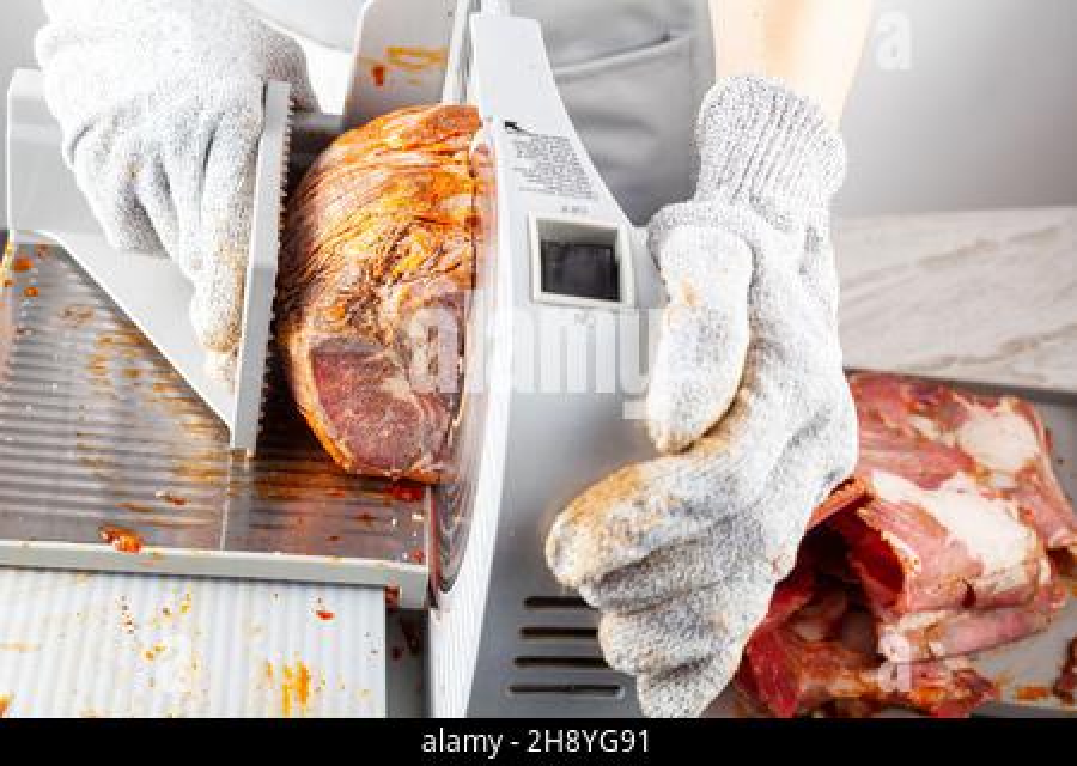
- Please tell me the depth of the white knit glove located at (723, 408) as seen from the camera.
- 634 mm.
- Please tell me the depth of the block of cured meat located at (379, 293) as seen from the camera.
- 761 mm.
